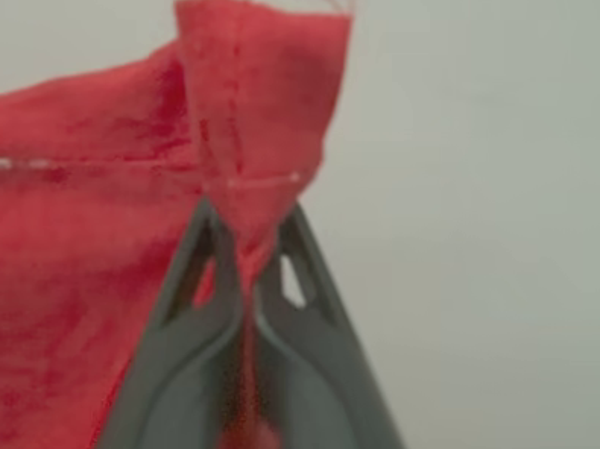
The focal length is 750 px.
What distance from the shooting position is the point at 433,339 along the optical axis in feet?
1.17

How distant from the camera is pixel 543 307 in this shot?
1.136ft

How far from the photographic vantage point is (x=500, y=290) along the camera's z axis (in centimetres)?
34.9

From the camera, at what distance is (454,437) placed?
14.09 inches

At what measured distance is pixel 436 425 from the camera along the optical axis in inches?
14.08
